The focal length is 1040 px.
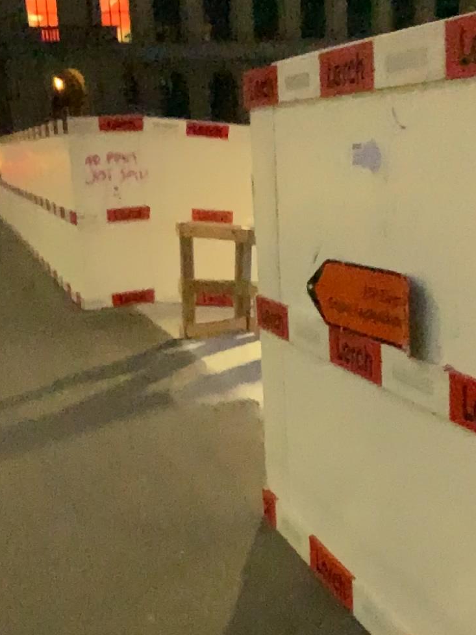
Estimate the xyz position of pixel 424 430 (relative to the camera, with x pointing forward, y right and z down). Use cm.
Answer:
(322, 59, 35)

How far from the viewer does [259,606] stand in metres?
4.09

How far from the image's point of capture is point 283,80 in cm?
421

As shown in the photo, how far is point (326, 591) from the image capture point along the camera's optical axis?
4179 mm

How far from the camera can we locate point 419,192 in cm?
309

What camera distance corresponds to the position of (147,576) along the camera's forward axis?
445cm

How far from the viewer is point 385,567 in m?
3.61

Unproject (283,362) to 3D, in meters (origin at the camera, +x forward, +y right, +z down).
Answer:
(4.50, 0.20, 0.20)

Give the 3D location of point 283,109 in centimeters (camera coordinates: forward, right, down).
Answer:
(420, 18, -83)

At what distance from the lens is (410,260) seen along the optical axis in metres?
3.23

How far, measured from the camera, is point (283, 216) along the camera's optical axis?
4.34 metres

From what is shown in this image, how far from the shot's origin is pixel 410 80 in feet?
10.1
